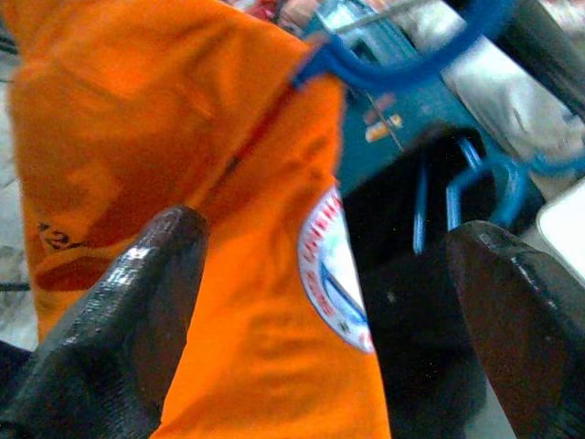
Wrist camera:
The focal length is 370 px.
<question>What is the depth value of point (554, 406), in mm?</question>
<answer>63 millimetres</answer>
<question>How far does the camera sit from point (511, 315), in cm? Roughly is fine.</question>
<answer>7 centimetres</answer>
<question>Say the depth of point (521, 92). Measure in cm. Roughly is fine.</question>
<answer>65 centimetres</answer>
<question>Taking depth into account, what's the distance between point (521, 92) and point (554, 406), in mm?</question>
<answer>734 millimetres</answer>
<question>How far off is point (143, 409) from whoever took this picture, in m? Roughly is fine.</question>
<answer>0.07 metres</answer>
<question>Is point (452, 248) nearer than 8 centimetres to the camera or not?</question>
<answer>no</answer>
